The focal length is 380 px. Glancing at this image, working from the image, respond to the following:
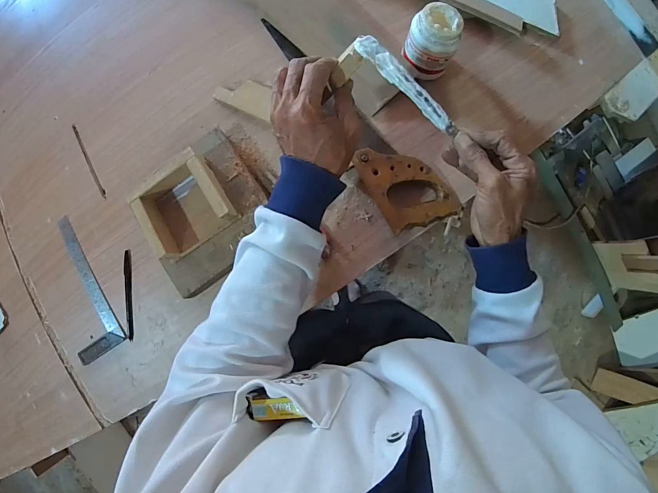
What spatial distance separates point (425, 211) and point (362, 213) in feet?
0.32

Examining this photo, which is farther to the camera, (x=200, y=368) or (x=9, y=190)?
(x=9, y=190)

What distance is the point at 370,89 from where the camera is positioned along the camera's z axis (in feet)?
1.87

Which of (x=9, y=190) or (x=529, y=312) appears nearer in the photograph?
(x=529, y=312)

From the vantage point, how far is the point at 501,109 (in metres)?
0.58

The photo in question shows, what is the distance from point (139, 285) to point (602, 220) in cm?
173.1

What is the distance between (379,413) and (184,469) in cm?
15.3

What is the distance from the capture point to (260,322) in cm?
34.7

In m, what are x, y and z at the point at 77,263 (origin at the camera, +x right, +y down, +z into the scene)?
(-0.448, 0.035, 0.573)

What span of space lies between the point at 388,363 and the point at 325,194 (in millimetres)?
173

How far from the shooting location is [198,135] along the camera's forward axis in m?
0.58

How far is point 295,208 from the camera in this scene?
14.07 inches

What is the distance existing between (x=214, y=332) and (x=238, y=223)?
0.22 metres

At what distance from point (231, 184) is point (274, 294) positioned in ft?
0.79

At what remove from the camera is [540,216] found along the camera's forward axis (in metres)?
1.36

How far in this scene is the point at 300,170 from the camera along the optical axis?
0.35 m

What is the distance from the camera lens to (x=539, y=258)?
1.40m

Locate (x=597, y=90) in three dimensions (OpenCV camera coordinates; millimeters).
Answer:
(565, -311, 593)

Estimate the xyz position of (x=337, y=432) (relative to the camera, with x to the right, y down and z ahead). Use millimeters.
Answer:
(8, 136, 256)

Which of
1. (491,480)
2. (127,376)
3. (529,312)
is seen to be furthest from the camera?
(127,376)

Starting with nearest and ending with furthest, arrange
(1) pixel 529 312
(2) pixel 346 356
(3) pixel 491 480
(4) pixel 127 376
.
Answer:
1. (3) pixel 491 480
2. (1) pixel 529 312
3. (2) pixel 346 356
4. (4) pixel 127 376

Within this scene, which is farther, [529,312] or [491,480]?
[529,312]

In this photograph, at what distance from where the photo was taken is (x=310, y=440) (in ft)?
0.81
